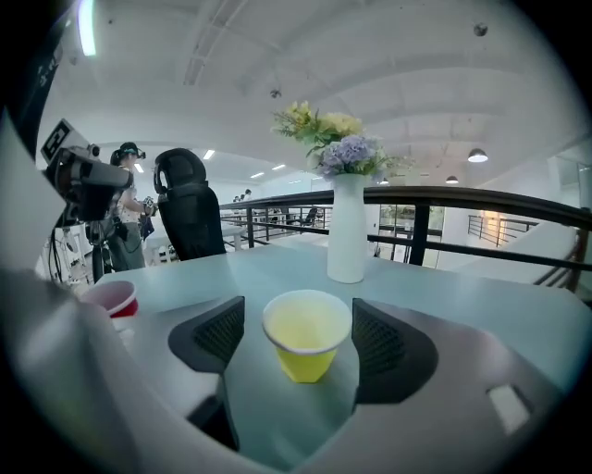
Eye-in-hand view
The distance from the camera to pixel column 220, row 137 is 2243 mm.
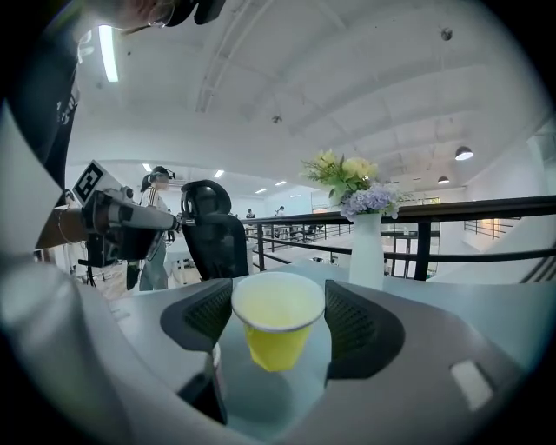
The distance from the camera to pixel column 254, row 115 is 2665 mm.
